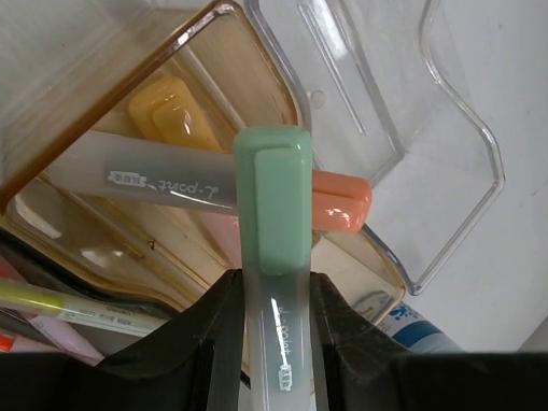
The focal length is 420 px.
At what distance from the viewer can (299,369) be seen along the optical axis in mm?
152

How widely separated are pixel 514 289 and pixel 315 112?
1.172ft

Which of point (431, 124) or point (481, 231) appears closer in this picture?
point (431, 124)

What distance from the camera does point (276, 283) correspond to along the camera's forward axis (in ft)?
0.441

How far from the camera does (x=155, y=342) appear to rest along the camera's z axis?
81 mm

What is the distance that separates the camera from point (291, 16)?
0.188m

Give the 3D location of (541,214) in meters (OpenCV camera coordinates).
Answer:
(0.262, 0.009, 0.398)

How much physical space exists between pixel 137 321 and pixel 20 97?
100 millimetres

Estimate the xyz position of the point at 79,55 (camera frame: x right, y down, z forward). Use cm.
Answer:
(-6.9, -5.3, 15.4)

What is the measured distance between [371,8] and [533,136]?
0.687 ft

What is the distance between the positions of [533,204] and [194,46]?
1.161ft

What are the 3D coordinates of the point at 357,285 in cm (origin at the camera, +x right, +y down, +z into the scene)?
(4.4, 4.2, 21.6)

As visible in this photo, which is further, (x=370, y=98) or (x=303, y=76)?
(x=370, y=98)

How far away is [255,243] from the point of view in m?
0.127

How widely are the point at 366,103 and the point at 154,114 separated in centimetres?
12.1

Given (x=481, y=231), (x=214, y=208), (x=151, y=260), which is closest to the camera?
(x=214, y=208)

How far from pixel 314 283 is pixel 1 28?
12.8 cm

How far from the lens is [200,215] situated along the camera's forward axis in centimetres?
19.7

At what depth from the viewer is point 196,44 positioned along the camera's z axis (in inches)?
6.49

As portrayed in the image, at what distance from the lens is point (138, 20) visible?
0.158m

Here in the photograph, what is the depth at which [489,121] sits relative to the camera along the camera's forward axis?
0.963ft

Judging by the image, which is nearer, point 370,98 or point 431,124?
point 370,98

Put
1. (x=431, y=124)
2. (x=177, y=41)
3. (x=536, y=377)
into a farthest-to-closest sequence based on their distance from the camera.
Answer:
(x=431, y=124)
(x=177, y=41)
(x=536, y=377)
